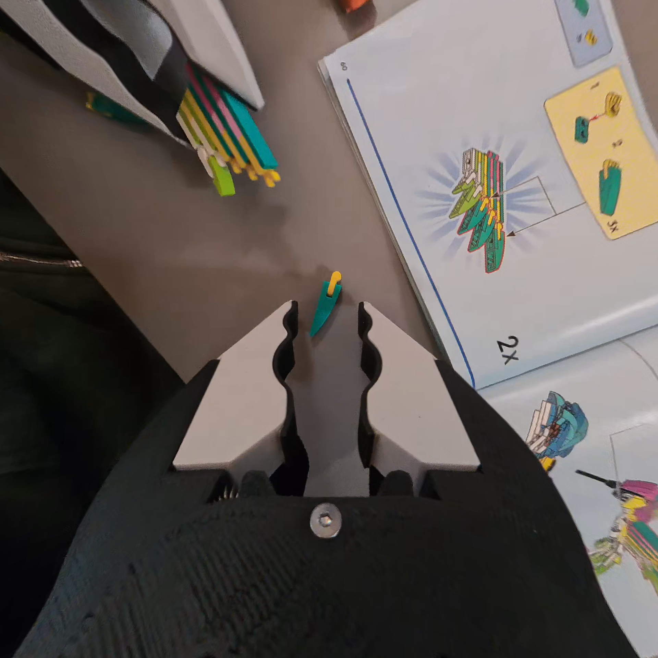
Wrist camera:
est. distance the open instruction booklet seen at [498, 178] to the yellow clip seen at [334, 283]:
99 mm.
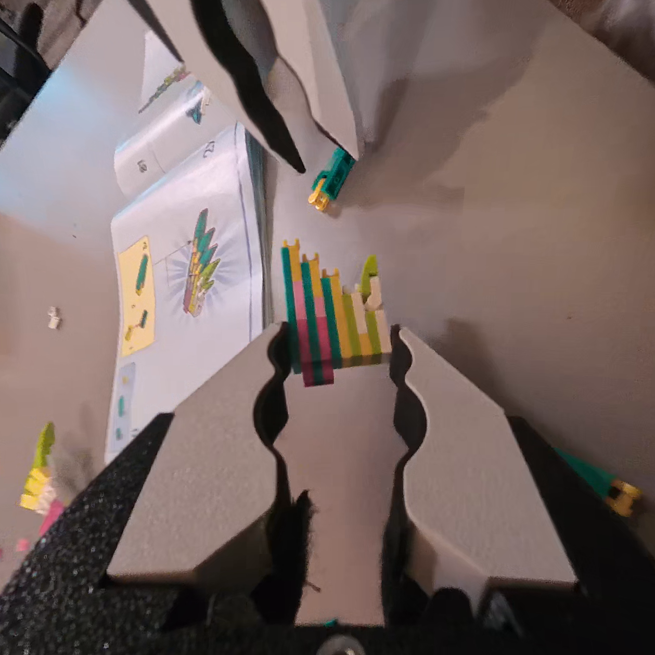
est. distance the yellow clip seen at [628, 494] to the grey table seen at [541, 249]:
81 mm.
